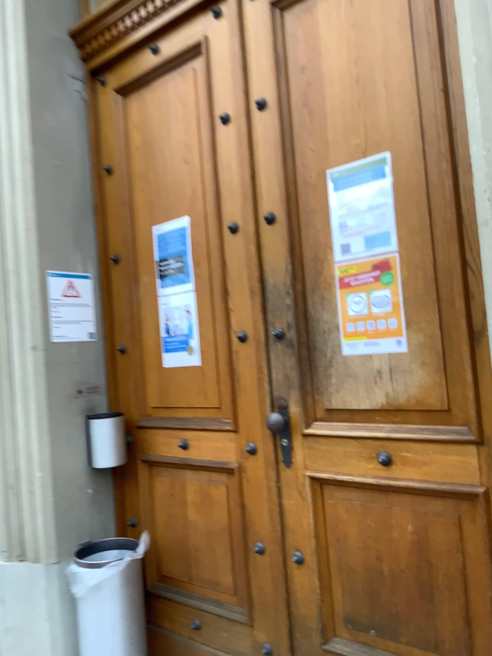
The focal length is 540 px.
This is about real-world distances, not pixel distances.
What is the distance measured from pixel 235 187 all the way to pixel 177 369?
761 millimetres

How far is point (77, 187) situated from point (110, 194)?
15 cm

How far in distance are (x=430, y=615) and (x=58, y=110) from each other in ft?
7.75

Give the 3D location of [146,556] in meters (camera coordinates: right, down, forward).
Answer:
(-0.42, 1.00, 2.31)

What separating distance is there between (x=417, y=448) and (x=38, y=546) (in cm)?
157

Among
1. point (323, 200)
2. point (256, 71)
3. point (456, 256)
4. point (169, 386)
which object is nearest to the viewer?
point (456, 256)

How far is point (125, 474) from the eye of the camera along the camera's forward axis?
2418 mm

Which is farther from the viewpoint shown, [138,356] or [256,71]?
[138,356]

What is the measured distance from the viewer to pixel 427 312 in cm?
158

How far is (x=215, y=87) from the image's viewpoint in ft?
6.75

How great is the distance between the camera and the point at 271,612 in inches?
74.5

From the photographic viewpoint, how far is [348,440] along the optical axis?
1.72 meters

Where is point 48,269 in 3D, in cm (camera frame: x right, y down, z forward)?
(-82, -22, 225)

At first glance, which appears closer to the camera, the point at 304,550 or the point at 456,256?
the point at 456,256

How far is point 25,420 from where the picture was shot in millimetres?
2215

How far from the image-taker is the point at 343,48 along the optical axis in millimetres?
1745

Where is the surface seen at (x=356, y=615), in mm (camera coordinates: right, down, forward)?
(353, 934, 1718)

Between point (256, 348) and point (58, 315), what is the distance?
893mm

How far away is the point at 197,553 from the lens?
2.16 m

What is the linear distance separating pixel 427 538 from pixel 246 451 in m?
0.69

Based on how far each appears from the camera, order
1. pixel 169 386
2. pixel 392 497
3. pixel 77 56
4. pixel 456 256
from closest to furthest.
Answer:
pixel 456 256
pixel 392 497
pixel 169 386
pixel 77 56

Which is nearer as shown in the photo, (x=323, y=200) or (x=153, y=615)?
(x=323, y=200)

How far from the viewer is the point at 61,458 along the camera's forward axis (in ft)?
7.26
